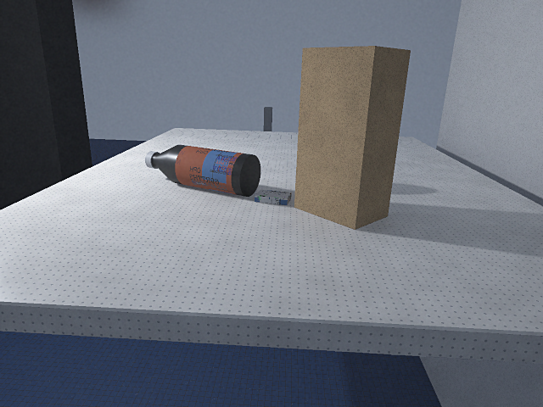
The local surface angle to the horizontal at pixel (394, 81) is 90 degrees.
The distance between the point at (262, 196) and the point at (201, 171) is 0.11 m.
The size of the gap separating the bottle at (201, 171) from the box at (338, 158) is 0.08 m.
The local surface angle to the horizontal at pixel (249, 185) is 90 degrees.
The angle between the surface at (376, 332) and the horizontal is 90 degrees.
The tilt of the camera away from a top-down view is 71 degrees.
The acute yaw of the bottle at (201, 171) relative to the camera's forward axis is 64 degrees.
